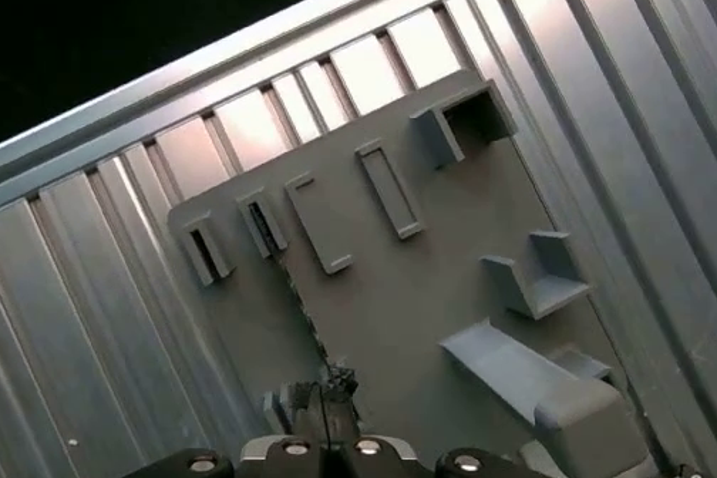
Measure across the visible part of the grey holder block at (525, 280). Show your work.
True span ≈ 4.1 cm
Opposite edges: (501, 292), (570, 259)
Span in pixels = √((570 - 501)² + (292 - 259)²) = 76 px
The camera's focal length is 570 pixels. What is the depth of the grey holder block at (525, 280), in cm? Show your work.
Depth = focal length · true span / span in pixels = 570 · 4.1 / 76 = 30.8 cm
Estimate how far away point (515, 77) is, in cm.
35.0
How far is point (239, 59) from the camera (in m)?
0.352
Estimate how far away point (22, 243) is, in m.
0.344
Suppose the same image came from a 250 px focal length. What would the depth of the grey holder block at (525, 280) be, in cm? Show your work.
Depth = focal length · true span / span in pixels = 250 · 4.1 / 76 = 13.5 cm
